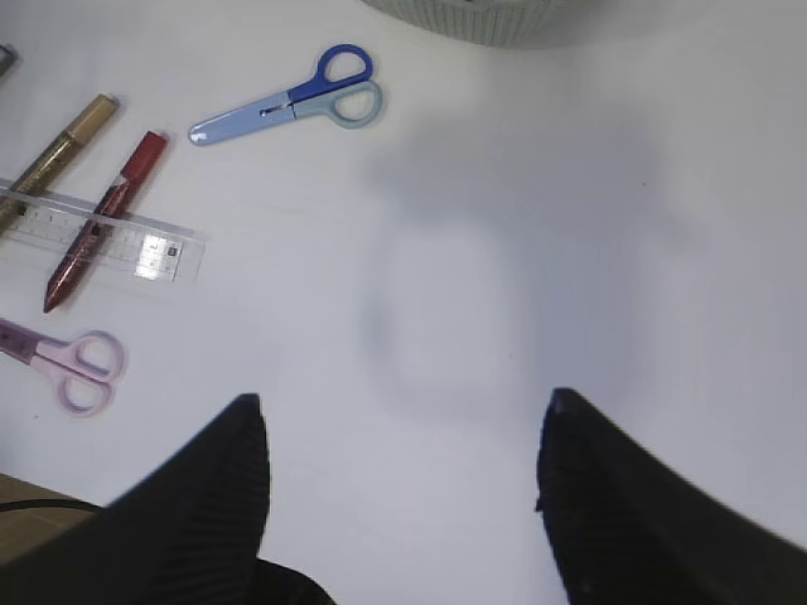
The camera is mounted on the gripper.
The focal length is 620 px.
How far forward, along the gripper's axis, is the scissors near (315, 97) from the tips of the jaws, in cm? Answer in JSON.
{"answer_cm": 29.6}

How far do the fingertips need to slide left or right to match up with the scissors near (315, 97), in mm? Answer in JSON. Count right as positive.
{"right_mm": -46}

